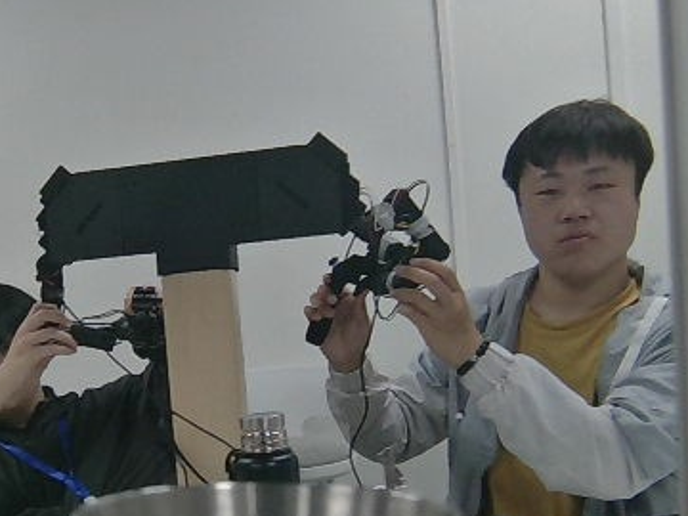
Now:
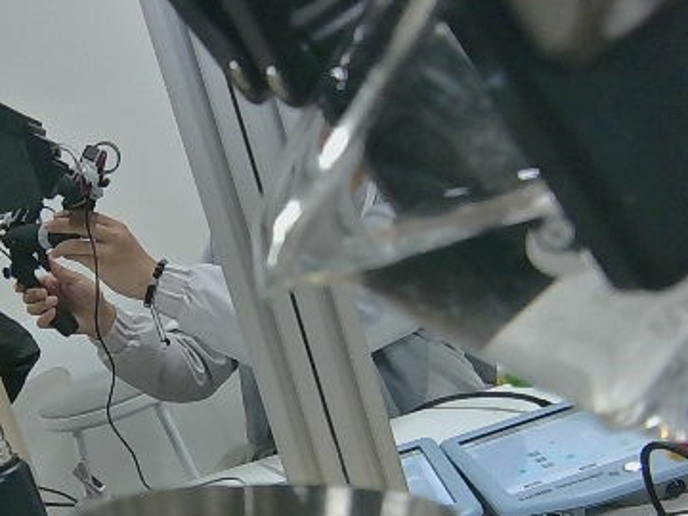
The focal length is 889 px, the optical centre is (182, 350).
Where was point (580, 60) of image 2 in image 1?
out of view
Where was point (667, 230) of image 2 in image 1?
out of view
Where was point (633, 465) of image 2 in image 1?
out of view
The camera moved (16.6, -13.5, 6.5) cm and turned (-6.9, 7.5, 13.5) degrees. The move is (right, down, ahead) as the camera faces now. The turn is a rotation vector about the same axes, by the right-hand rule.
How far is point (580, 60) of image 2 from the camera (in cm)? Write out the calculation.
In image 1: out of view, so can't triangulate
Depth by eye ≈ 9.6 cm
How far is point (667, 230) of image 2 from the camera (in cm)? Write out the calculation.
In image 1: out of view, so can't triangulate
Depth by eye ≈ 10.1 cm
